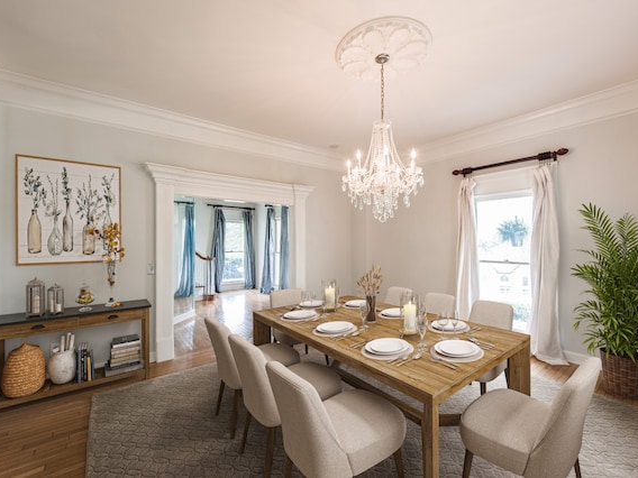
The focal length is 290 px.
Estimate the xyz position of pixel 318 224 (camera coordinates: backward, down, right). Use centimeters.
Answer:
(-486, -23, 0)

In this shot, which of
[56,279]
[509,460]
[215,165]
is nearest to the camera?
[509,460]

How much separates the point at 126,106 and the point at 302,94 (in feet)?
6.24

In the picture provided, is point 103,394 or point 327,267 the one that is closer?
point 103,394

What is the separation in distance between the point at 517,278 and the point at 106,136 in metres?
5.04

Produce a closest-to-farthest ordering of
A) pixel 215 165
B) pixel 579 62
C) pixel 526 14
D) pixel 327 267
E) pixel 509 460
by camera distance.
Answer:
pixel 509 460
pixel 526 14
pixel 579 62
pixel 215 165
pixel 327 267

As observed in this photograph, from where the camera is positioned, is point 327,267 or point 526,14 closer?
point 526,14

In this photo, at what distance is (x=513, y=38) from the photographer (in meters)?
2.08

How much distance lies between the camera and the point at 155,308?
3.37 meters

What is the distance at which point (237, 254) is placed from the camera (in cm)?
847

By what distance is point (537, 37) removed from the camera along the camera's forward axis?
2063 mm

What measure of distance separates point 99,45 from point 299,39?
4.93 ft

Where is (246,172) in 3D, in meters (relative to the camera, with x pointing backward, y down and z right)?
(-4.08, -0.92, -1.00)

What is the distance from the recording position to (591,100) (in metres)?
2.93

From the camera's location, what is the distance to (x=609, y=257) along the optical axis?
102 inches

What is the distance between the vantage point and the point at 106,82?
2769 mm

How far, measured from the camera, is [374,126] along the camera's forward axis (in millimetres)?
2490

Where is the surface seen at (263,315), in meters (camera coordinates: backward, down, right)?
(-2.57, 0.67, -0.48)

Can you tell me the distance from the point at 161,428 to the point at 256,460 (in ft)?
2.81

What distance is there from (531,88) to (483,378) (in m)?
2.70

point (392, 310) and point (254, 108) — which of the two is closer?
point (392, 310)

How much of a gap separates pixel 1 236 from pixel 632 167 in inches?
234

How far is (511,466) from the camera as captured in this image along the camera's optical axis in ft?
4.34
